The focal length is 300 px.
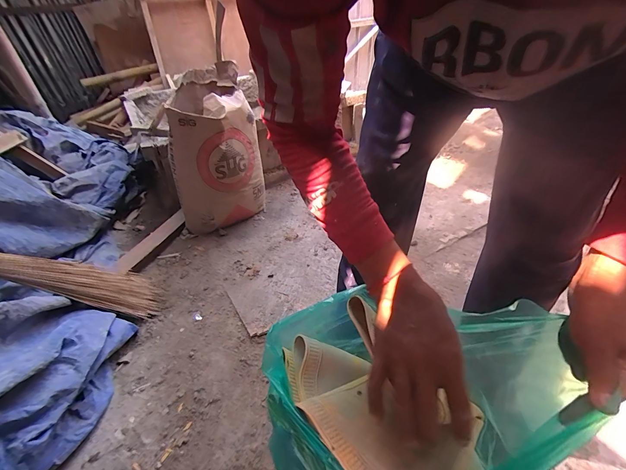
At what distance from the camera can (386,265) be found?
337mm

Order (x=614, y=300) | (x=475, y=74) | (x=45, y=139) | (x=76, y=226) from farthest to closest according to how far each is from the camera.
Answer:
(x=45, y=139) > (x=76, y=226) > (x=614, y=300) > (x=475, y=74)

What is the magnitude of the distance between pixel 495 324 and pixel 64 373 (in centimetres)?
79.6

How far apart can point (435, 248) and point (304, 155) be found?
0.893 meters

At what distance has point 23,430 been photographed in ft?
1.712

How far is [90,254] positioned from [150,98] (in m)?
1.244

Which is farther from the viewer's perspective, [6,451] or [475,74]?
[6,451]

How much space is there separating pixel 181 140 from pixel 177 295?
51.0cm

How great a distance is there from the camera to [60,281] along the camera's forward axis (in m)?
0.739

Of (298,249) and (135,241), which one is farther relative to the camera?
(135,241)

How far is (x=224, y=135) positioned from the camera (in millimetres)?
1003

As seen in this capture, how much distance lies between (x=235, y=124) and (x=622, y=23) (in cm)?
99.1

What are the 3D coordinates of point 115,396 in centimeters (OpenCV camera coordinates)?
(-45.9, 37.5, 69.4)

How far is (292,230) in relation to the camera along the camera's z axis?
121.4cm

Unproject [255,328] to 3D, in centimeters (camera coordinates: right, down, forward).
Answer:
(-15.7, 25.8, 82.2)

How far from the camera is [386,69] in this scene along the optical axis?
48.1 centimetres

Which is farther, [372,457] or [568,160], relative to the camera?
[568,160]

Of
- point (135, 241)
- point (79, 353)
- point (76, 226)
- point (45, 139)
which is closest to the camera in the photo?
point (79, 353)

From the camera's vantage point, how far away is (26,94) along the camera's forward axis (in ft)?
5.369

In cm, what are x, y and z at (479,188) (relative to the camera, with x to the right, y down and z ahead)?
(75.9, -21.3, 136.1)

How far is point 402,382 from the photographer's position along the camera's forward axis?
295 mm

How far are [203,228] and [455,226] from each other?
39.23 inches

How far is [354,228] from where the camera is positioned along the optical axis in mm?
337
